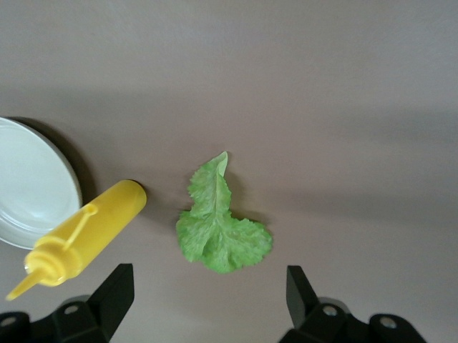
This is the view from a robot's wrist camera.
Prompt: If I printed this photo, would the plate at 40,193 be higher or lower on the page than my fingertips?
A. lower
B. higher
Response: B

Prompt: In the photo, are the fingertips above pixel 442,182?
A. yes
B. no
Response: B

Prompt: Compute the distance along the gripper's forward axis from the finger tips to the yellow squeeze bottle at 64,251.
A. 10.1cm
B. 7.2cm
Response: B

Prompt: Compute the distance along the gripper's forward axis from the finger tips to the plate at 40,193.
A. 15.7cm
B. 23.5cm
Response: B

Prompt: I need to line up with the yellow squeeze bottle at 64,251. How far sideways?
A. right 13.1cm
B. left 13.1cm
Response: B

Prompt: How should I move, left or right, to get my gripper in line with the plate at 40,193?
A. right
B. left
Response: B

